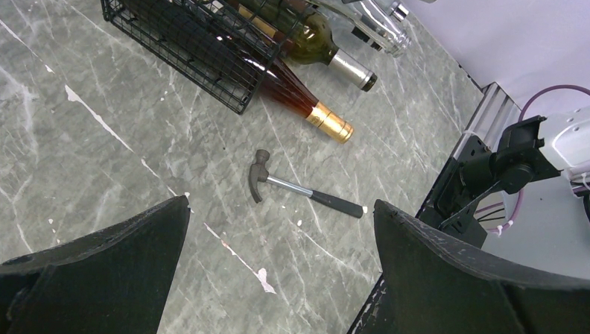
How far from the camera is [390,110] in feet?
1.795

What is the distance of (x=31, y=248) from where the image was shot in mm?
292

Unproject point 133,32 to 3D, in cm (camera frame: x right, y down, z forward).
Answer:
(-20.1, -16.7, 39.6)

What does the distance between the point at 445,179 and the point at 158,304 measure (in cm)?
52.9

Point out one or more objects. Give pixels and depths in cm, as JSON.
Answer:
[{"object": "small black-handled steel hammer", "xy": [299, 190], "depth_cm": 41.6}, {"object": "gold foil cap", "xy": [330, 122], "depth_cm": 41.9}, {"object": "silver cap", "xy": [348, 68], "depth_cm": 44.6}, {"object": "grey marbled table", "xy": [90, 174], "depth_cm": 33.1}]

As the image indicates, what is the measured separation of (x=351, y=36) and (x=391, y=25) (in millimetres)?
199

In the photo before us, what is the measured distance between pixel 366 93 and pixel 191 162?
1.014ft

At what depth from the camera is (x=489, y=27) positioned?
646 millimetres

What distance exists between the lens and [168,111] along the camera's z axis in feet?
1.267

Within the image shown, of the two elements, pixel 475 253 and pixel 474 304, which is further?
pixel 475 253

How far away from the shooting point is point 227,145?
15.90 inches

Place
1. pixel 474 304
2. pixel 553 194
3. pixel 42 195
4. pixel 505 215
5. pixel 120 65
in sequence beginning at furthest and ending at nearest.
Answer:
1. pixel 553 194
2. pixel 505 215
3. pixel 120 65
4. pixel 42 195
5. pixel 474 304

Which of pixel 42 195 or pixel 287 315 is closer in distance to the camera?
pixel 42 195

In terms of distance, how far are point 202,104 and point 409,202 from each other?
337 millimetres

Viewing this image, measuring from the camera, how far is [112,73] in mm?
372

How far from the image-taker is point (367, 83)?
45.2cm

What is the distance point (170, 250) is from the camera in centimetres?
12.8

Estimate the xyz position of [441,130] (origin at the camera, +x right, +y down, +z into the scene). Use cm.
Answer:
(26.7, -6.6, 58.6)
